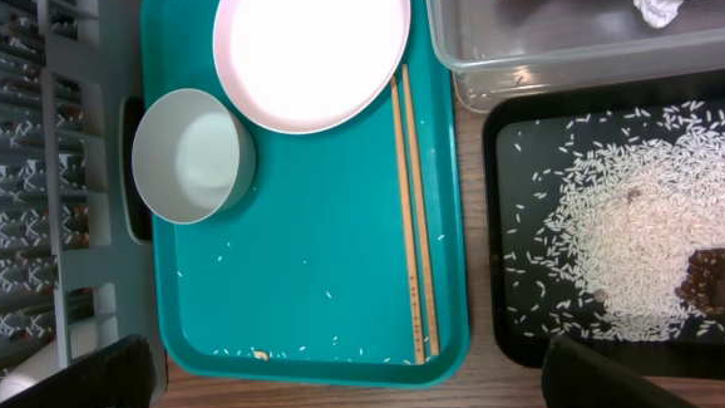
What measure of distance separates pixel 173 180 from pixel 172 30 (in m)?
0.157

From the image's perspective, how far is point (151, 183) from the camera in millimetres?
374

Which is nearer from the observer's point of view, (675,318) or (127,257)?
(675,318)

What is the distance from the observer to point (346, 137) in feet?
1.170

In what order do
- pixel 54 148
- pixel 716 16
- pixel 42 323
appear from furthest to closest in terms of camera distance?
pixel 42 323 > pixel 54 148 > pixel 716 16

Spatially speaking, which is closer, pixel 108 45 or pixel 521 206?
pixel 521 206

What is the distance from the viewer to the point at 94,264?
1.164 feet

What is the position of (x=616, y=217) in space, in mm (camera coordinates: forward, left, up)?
(296, -181, -10)

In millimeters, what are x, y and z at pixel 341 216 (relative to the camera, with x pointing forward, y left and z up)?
(358, 19, -11)

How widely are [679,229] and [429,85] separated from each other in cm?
20.4

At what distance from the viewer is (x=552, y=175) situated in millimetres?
309

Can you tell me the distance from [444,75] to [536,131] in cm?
8.1

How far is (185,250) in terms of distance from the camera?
1.337ft

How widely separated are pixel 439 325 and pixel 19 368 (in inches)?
14.17

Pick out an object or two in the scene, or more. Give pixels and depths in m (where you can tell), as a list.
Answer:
- crumb [259, 353]: 0.381 m
- napkin [666, 0]

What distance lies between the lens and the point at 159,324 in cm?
39.9

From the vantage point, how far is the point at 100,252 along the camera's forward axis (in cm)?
36.1

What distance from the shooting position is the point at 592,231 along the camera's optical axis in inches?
11.83
